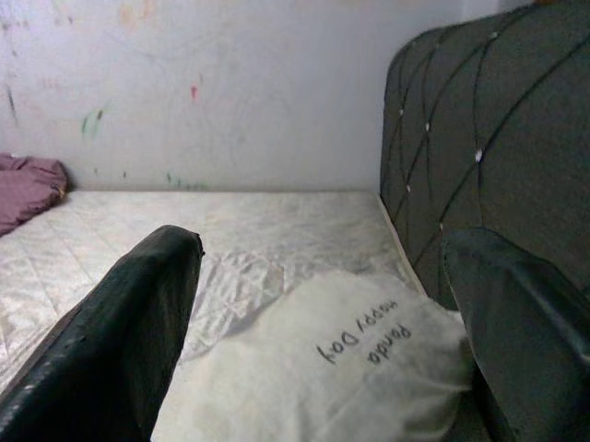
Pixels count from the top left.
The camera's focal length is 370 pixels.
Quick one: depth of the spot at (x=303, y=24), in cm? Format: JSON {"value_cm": 115.2}
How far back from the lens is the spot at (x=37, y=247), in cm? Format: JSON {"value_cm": 101.9}
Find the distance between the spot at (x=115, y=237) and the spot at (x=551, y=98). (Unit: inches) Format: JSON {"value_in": 41.1}
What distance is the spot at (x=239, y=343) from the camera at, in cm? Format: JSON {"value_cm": 47.0}
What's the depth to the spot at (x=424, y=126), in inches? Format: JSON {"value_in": 30.7}
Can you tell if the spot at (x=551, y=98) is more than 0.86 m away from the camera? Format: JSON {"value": false}
